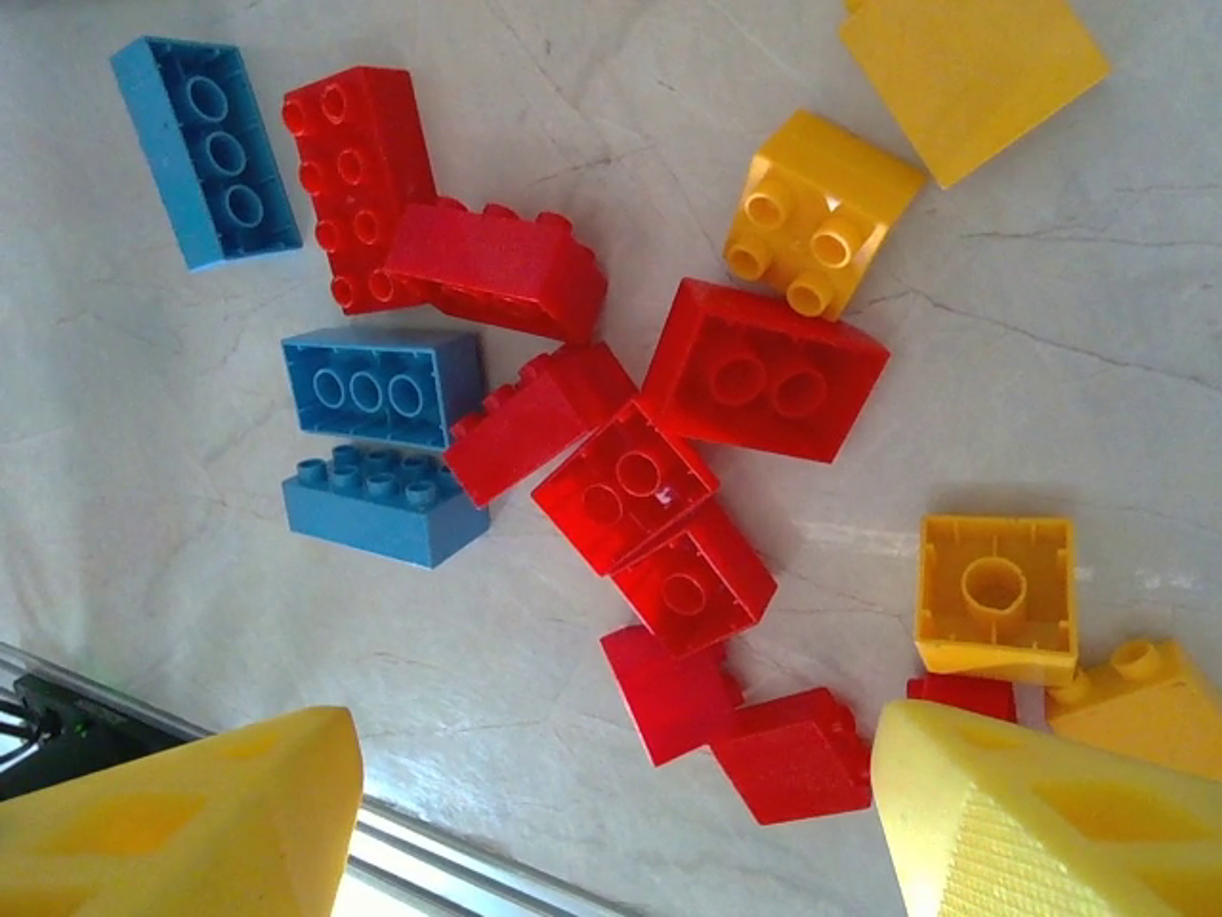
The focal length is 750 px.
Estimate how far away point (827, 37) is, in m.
0.161
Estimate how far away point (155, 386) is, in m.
0.322
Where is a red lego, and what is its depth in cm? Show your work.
Location: (749, 373)
Endpoints: (658, 343), (858, 413)
Span in pixels = sqrt((858 - 658)**2 + (413 - 343)**2) = 212 px
Physical span ~ 5.1 cm
Distance = focal length * physical span / span in pixels = 750 * 5.1 / 212 = 18.0 cm
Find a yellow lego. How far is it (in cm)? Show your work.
Location: (825, 195)
Endpoints: (747, 176), (875, 251)
Span in pixels = sqrt((875 - 747)**2 + (251 - 176)**2) = 148 px
Physical span ~ 3.1 cm
Distance = focal length * physical span / span in pixels = 750 * 3.1 / 148 = 15.7 cm
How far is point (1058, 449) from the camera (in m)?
0.168
